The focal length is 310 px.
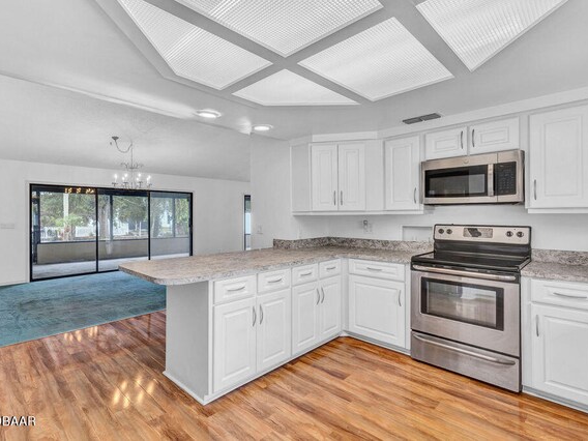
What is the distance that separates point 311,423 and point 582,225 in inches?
107

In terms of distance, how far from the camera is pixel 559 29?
5.36 ft

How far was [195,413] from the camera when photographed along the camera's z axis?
2.12 meters

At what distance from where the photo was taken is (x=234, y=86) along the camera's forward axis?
222 centimetres

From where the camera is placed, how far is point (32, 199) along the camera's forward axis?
6.08 meters

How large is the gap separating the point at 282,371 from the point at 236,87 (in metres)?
2.34

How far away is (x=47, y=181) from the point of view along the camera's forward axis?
20.2 ft

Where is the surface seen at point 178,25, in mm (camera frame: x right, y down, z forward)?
(-564, -951, 1504)

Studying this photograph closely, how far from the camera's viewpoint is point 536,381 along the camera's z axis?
239 cm

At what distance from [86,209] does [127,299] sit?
324 centimetres

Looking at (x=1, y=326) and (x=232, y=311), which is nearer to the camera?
(x=232, y=311)

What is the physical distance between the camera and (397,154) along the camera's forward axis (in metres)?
3.45

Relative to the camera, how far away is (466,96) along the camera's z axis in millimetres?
2590

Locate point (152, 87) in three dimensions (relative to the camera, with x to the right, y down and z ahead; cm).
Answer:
(-101, -95, 219)

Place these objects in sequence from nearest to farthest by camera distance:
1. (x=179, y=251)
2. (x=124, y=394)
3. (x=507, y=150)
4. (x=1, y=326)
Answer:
(x=124, y=394), (x=507, y=150), (x=1, y=326), (x=179, y=251)

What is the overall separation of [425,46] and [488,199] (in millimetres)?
1667

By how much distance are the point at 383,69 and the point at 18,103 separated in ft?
15.9

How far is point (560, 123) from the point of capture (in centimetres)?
257

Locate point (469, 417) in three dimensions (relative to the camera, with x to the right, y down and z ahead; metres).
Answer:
(1.17, 1.32, 2.15)

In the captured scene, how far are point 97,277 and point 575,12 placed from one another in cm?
772

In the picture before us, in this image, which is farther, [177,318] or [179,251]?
[179,251]

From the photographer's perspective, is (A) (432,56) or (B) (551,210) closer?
(A) (432,56)

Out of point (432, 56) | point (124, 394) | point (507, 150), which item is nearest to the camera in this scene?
point (432, 56)
